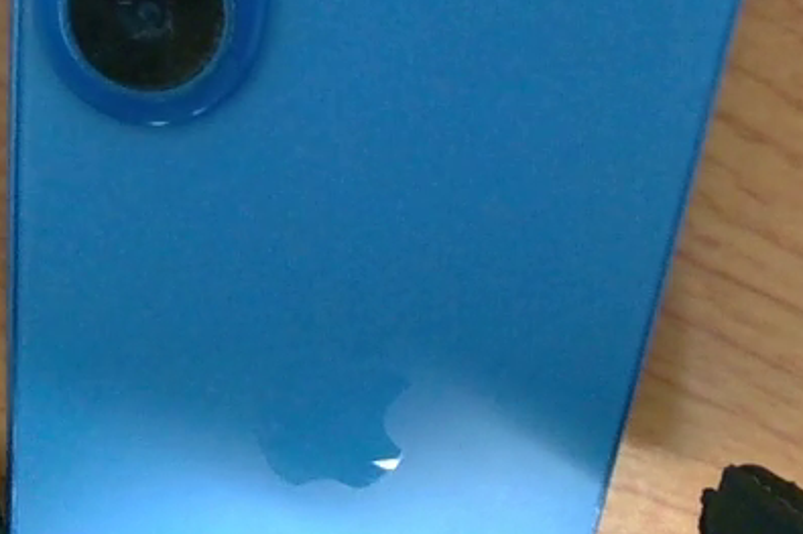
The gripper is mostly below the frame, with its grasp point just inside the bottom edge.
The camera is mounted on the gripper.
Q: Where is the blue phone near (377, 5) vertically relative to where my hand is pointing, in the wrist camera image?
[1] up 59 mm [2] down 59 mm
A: 1
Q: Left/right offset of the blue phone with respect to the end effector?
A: right 2 mm
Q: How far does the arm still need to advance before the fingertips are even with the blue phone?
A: 7 mm
